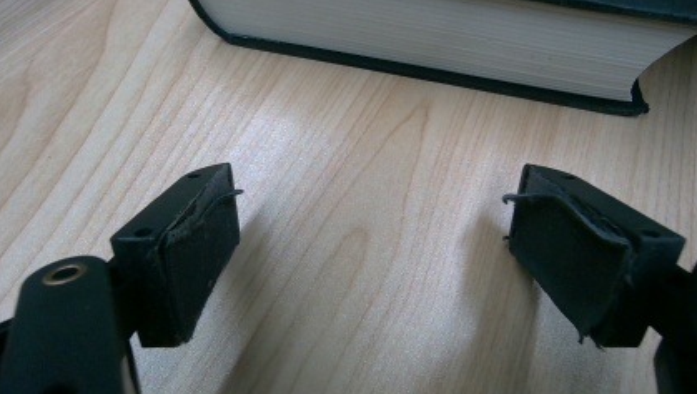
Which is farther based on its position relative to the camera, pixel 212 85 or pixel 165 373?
pixel 212 85

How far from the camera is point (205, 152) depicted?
11.3cm

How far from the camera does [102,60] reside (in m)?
0.129

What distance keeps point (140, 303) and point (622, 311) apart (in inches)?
3.28

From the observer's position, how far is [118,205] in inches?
4.17

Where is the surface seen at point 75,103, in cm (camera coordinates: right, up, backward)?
(-9.2, 3.1, -12.1)

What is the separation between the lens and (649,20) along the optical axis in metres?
0.090

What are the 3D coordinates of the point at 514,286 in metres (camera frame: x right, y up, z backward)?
(0.044, -0.024, -0.096)

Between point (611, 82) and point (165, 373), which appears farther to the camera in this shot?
point (611, 82)

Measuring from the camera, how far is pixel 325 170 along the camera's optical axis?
0.111 m

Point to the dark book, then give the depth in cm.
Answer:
(463, 39), 10.9 cm

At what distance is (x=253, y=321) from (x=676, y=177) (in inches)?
5.20

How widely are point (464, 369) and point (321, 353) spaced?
3.5 centimetres

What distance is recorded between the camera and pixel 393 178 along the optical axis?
11.0cm

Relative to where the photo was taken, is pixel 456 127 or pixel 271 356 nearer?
pixel 271 356

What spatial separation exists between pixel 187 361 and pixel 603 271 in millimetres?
92

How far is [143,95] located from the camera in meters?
0.122

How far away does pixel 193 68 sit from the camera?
127 millimetres
